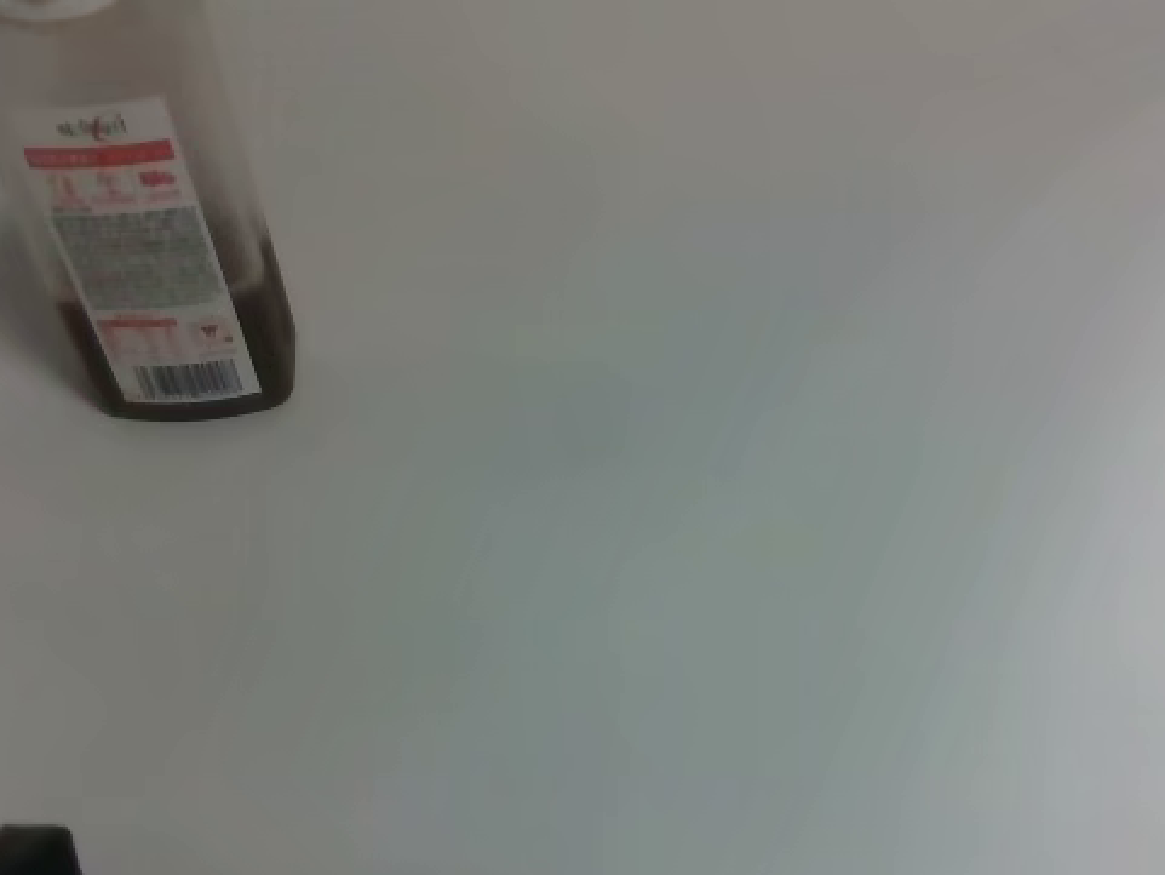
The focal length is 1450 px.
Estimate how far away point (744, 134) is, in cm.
55.0
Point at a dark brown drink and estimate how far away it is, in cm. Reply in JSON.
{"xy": [262, 309], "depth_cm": 42.8}
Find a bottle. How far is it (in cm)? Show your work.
Location: (95, 98)
Edge pixels: (23, 233), (249, 168)
Size in pixels = sqrt((249 - 23)**2 + (233 - 168)**2) = 235 px
Physical size ~ 6.2 cm
Distance = focal length * physical size / size in pixels = 1450 * 6.2 / 235 = 38.3 cm
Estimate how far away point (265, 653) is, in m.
0.401
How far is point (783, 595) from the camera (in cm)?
41.6
